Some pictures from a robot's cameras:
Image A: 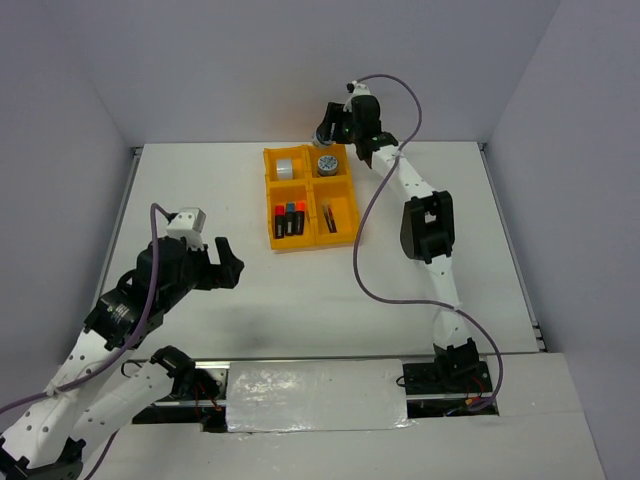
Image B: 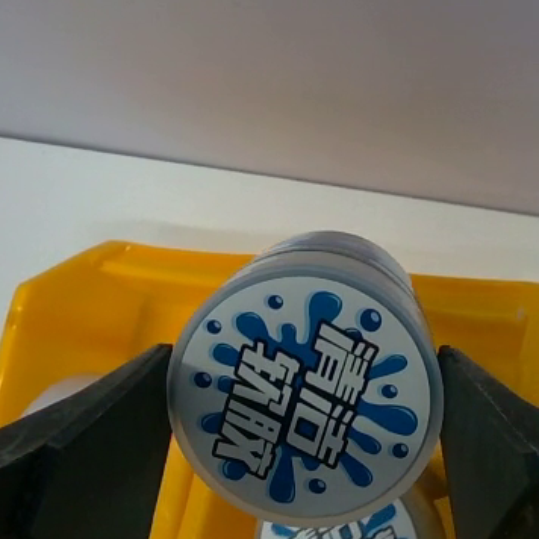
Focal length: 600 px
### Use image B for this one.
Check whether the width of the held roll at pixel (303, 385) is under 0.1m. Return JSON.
{"answer": true}

